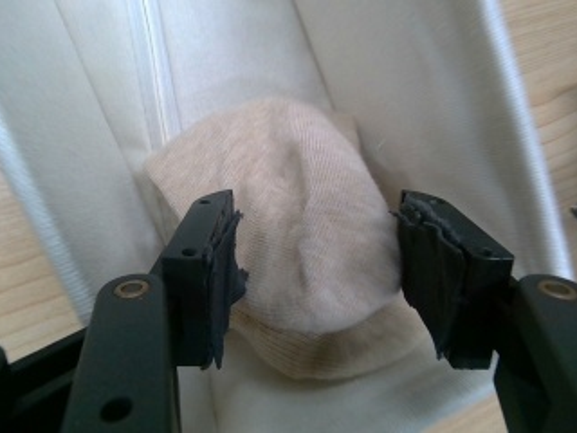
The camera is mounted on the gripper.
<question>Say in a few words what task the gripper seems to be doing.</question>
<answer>Picking up or placing a bunched fabric item</answer>
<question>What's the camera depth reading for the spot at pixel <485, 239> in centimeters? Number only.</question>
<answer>7.8</answer>
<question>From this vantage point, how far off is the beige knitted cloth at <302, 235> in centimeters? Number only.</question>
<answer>10.3</answer>
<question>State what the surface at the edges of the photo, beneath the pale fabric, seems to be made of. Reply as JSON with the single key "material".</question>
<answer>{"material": "wood"}</answer>
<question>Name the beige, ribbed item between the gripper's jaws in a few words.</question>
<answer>A bunched-up knitted cloth</answer>
